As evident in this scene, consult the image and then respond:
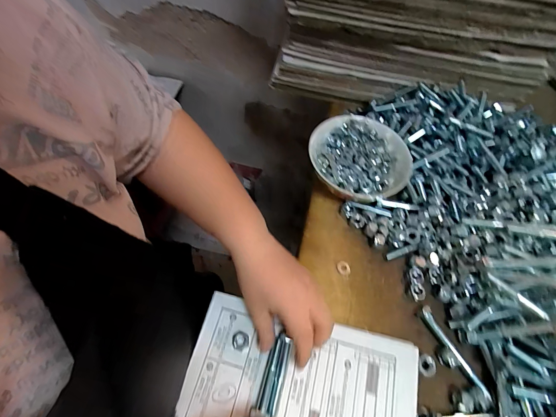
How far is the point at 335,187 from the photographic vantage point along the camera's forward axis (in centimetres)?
37.7

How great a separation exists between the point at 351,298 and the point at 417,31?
0.38 m

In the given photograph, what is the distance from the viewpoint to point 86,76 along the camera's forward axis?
18.8 cm

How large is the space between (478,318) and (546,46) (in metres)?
0.40

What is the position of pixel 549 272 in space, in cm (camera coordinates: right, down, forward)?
(28.6, 6.7, 32.6)

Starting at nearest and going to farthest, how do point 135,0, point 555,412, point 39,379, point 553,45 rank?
point 39,379
point 555,412
point 553,45
point 135,0

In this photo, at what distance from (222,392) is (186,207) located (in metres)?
0.18

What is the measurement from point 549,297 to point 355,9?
16.31 inches

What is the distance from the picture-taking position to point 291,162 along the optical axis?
102.7 cm

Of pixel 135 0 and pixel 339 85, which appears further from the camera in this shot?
pixel 135 0

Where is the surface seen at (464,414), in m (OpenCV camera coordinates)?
(0.183, 0.203, 0.304)

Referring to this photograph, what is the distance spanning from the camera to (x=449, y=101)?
1.629 feet

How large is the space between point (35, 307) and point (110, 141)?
4.55 inches

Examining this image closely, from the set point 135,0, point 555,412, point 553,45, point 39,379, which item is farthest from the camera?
point 135,0

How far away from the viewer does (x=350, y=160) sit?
1.336 feet

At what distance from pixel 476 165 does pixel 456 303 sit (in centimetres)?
20.5

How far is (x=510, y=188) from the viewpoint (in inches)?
15.59

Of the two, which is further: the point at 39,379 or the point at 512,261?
the point at 512,261

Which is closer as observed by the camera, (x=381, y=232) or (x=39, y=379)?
(x=39, y=379)

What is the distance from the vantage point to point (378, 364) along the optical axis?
0.32 metres

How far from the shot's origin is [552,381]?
0.31m

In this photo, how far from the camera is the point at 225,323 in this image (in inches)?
12.76

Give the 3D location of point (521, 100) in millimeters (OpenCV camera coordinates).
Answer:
(388, -173, 493)
